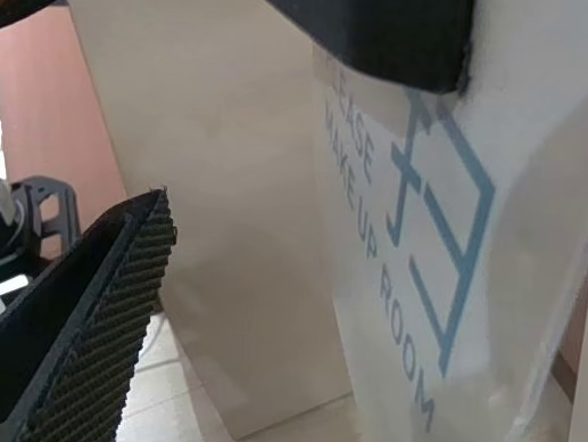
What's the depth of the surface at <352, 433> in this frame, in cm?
Approximately 105.5 cm.
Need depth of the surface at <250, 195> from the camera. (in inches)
About 32.4 in from the camera.
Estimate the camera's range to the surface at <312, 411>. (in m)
It's 1.101 m away.
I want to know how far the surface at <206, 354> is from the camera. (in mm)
The surface at <206, 354> sits about 964 mm away.
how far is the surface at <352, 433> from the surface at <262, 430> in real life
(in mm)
Close to 144 mm.
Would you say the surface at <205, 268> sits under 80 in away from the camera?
Yes
